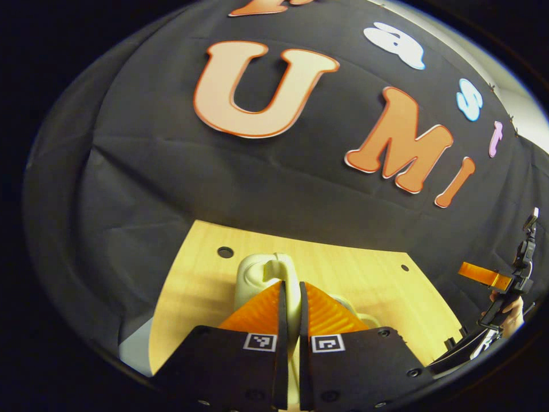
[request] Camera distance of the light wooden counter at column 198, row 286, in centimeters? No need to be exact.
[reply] Approx. 42 centimeters
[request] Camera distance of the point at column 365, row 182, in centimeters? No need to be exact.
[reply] Approx. 52 centimeters
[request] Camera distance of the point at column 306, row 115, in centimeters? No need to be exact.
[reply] Approx. 41 centimeters
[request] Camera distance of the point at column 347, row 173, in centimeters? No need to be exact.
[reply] Approx. 51 centimeters
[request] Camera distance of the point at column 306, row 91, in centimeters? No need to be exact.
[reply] Approx. 35 centimeters
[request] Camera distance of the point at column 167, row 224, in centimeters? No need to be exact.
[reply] Approx. 64 centimeters
